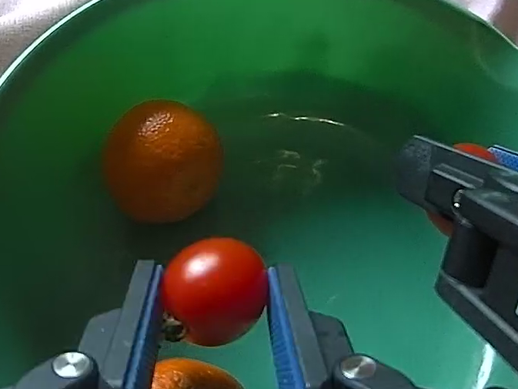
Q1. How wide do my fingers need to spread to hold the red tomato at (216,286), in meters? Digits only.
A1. 0.025

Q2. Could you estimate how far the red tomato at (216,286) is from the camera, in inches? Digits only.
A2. 4.2

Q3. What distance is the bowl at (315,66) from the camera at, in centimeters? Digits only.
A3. 20.1

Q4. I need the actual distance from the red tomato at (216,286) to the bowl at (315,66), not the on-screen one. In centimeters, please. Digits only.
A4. 12.5

